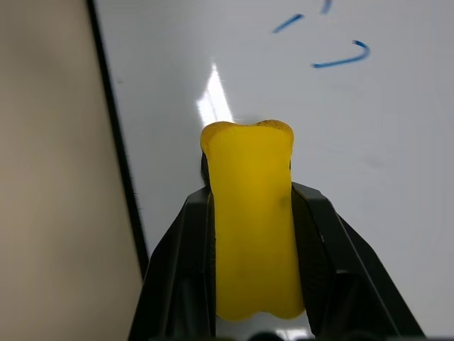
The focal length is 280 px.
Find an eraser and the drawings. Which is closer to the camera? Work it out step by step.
Eraser: pixel (253, 234), depth ≈ 8.5 cm
Drawings: pixel (342, 62), depth ≈ 14.4 cm
Depths: 8.5 < 14.4
Answer: eraser
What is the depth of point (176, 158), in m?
0.126
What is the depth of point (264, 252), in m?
0.084
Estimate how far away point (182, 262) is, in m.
0.064
